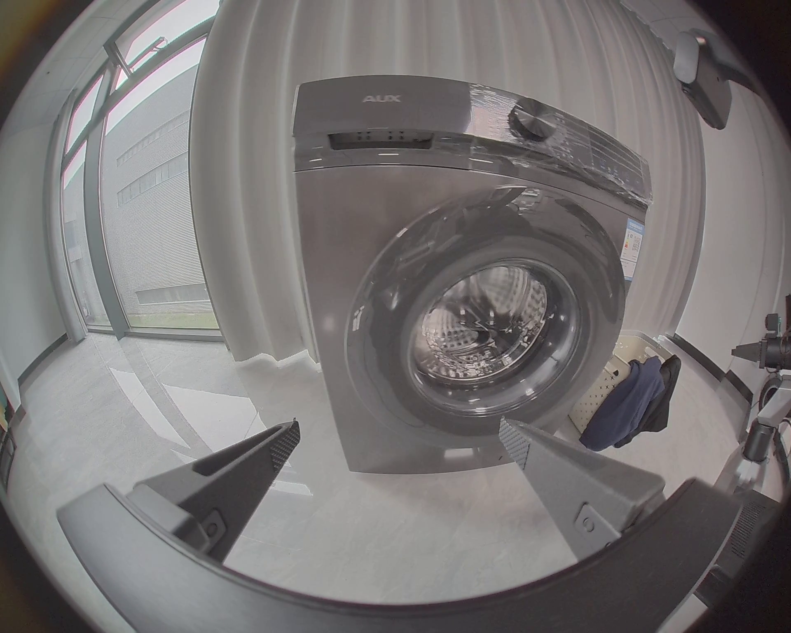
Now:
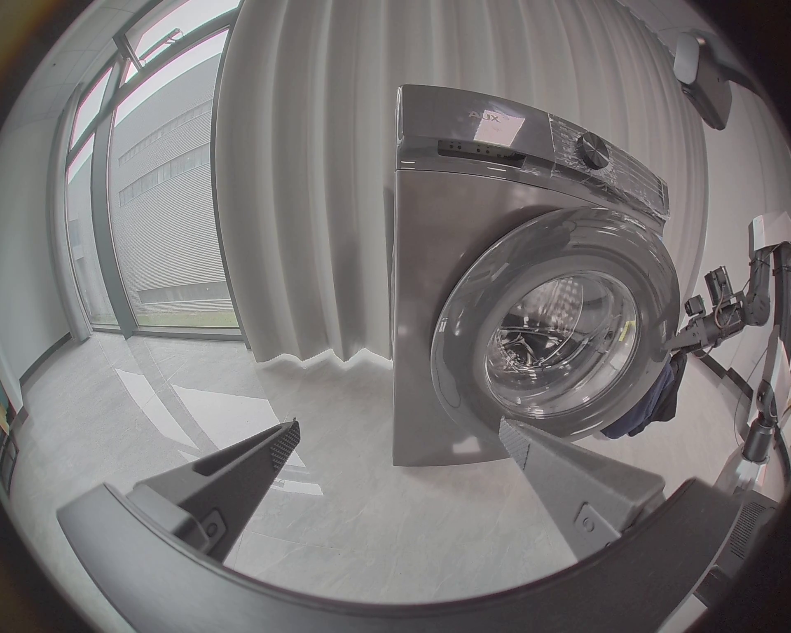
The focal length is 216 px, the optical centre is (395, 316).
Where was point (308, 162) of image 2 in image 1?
[276, 166]
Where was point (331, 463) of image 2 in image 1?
[291, 463]
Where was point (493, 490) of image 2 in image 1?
[453, 502]
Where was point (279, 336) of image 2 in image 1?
[256, 337]
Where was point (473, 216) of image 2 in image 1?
[380, 208]
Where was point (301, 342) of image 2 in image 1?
[274, 342]
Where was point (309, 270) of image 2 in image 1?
[280, 272]
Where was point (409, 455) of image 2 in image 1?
[362, 461]
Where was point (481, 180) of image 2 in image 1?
[385, 168]
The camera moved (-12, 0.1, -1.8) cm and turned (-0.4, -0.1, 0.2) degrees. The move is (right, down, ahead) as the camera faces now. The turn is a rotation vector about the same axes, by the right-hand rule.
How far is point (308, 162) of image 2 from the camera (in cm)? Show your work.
In image 1: (276, 166)
Lens distortion: too large to triangulate
Depth ≈ 63.3 cm
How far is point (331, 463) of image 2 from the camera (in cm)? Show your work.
In image 1: (291, 463)
Lens distortion: too large to triangulate
Depth ≈ 55.9 cm
